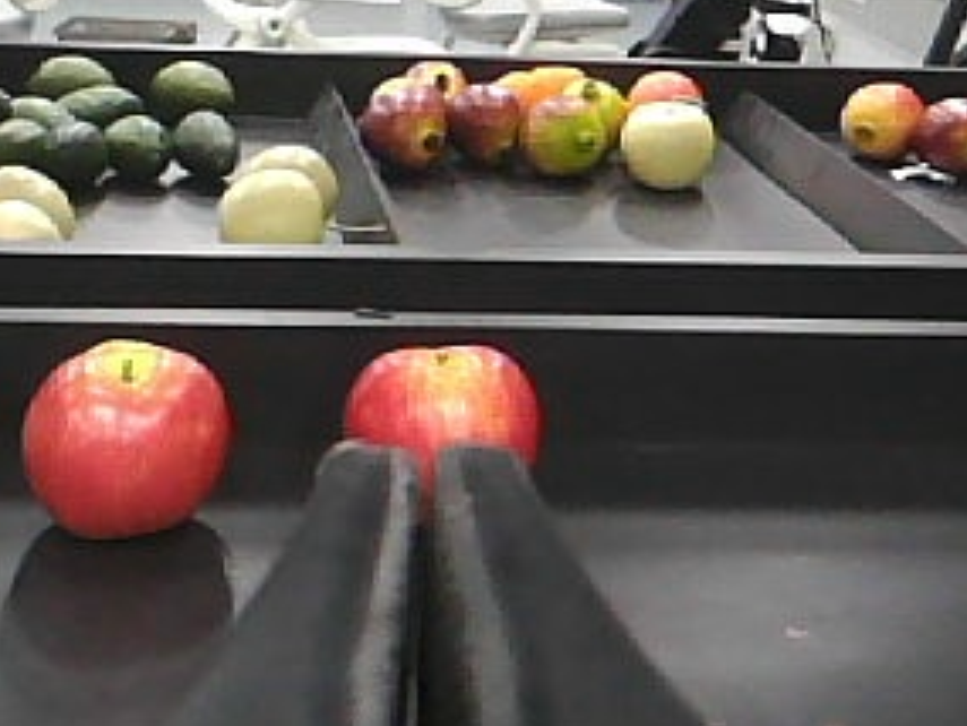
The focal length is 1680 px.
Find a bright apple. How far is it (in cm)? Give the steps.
Position in the image: (130, 422)
Edges: (25, 439), (229, 439)
Size in pixels = 229 - 25 = 204 px
True size ≈ 9.4 cm
Depth = focal length · true size / size in pixels = 1680 · 9.4 / 204 = 77.4 cm
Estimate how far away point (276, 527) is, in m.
0.82
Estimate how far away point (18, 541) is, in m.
0.80
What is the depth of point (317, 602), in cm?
9.2
